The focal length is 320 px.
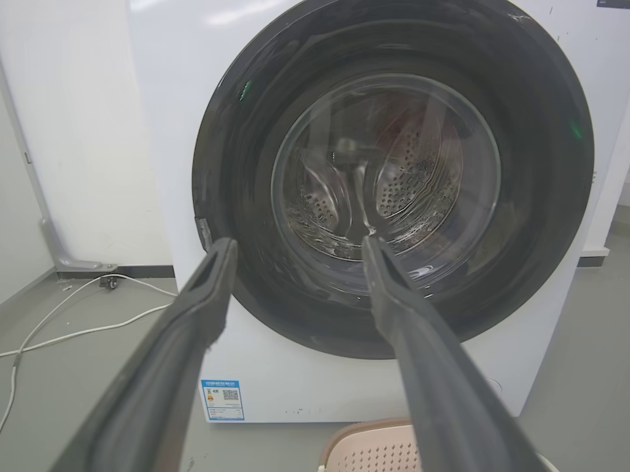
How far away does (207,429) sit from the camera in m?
0.65

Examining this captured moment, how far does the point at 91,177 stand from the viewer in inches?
39.23

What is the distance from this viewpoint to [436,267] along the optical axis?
19.72 inches

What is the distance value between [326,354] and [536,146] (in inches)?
16.75

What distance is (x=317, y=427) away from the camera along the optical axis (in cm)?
64.1

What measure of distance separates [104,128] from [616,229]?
2052 mm

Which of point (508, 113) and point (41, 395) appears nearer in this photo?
point (508, 113)

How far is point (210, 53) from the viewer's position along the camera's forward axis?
364 mm

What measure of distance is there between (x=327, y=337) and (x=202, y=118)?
350 mm

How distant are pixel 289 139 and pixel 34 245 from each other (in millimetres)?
1082

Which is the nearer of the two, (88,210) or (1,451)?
(1,451)

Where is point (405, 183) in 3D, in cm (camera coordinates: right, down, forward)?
(13.6, -7.9, 48.5)

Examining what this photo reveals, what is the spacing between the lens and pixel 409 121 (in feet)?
1.41

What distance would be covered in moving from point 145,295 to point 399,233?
90.7cm

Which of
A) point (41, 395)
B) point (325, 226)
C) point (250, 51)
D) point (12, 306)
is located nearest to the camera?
point (250, 51)

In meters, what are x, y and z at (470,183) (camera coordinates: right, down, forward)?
(0.225, -0.076, 0.466)

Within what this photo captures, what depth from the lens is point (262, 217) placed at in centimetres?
45.0

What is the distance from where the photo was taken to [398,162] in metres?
0.47

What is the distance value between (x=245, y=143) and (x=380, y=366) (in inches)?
16.76

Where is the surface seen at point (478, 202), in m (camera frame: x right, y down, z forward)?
(0.234, -0.049, 0.465)

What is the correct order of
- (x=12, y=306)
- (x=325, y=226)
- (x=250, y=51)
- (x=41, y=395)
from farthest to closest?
1. (x=12, y=306)
2. (x=41, y=395)
3. (x=325, y=226)
4. (x=250, y=51)

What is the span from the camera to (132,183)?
1006mm

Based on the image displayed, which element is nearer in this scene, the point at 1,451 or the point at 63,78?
the point at 1,451
